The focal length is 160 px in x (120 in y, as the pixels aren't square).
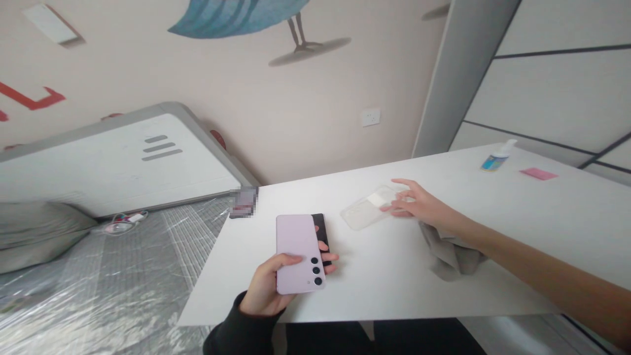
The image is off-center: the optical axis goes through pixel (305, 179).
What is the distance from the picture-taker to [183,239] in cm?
71.0

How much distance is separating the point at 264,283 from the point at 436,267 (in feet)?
0.92

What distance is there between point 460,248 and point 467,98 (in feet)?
2.39

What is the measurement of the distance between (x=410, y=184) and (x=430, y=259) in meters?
0.18

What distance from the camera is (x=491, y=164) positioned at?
37.5 cm

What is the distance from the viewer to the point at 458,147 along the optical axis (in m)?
0.70

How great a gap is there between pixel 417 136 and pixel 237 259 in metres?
1.07

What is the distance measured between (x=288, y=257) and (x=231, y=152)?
0.79 meters

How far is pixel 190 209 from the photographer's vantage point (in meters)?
0.89

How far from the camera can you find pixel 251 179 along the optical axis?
0.90 metres

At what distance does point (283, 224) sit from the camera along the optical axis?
0.28 m

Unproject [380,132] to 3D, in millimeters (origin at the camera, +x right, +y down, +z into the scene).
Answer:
(411, -346, 863)

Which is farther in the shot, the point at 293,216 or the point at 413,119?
the point at 413,119

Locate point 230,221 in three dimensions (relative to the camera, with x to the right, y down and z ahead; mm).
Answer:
(-231, 170, 479)

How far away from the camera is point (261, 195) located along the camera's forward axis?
555 mm

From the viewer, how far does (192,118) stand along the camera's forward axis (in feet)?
1.99

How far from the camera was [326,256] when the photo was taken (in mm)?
250

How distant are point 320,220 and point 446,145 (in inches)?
31.90

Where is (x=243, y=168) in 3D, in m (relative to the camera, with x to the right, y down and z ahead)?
(-0.341, -0.084, 0.857)
